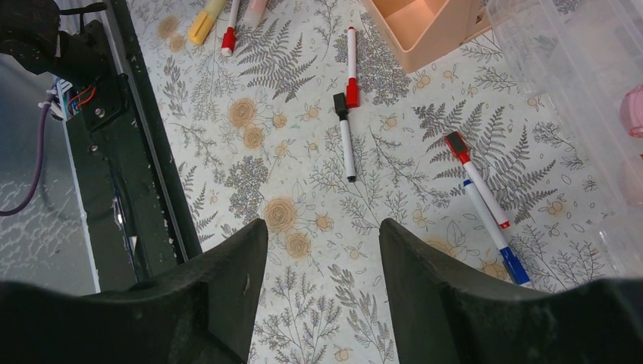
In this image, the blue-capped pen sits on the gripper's right.
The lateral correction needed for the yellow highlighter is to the left.
